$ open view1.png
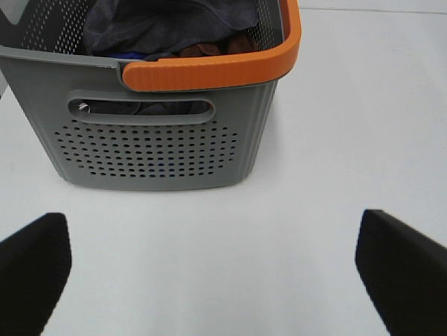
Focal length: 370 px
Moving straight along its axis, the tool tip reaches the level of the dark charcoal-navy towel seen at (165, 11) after 345 mm.
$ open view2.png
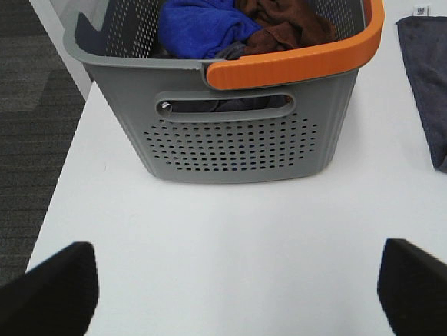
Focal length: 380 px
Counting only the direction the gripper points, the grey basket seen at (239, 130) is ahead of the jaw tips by 236 mm.
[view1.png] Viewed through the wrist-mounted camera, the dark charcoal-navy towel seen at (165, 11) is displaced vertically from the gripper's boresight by 61 mm up.
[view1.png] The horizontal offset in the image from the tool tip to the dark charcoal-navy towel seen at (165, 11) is 49 mm left.
